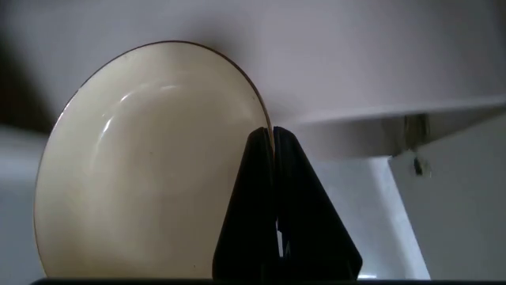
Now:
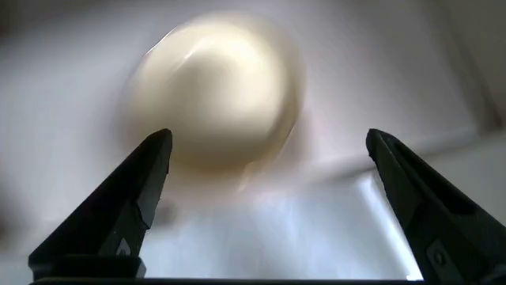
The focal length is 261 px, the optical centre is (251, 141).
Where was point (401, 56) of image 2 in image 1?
[450, 11]
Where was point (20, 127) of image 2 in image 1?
[68, 43]
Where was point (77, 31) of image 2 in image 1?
out of view
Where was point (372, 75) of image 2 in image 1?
[416, 28]
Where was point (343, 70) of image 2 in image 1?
[387, 20]
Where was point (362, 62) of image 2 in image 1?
[408, 14]
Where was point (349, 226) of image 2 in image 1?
[357, 203]
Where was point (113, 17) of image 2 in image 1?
out of view
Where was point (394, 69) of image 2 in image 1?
[440, 23]
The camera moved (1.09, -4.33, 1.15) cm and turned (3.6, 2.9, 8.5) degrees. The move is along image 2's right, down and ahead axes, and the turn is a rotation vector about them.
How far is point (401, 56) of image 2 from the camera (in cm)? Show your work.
In image 1: (450, 11)
Lens distortion: small
Without the rotation = (450, 11) rotated by (-3.6, -2.9, -8.5) degrees = (406, 10)
Disparity in y = 10 - 56 = -46 px
Pixels from centre = 10 - 141 = -131 px
Depth = (focal length * move down - pixels from centre * move ahead) / disparity = (261 * (-4.33) - (-131) * 1.15) / (-46) = (-1130.13 - (-150.65)) / (-46) = -979.48 / (-46) = 21.3 cm
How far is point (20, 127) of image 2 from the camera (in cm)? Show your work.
In image 1: (68, 43)
Lens distortion: small
Without the rotation = (68, 43) rotated by (-3.6, -2.9, -8.5) degrees = (40, 87)
Disparity in y = 87 - 127 = -40 px
Pixels from centre = 87 - 141 = -54 px
Depth = (focal length * move down - pixels from centre * move ahead) / disparity = (261 * (-4.33) - (-54) * 1.15) / (-40) = (-1130.13 - (-62.1)) / (-40) = -1068.03 / (-40) = 26.7 cm
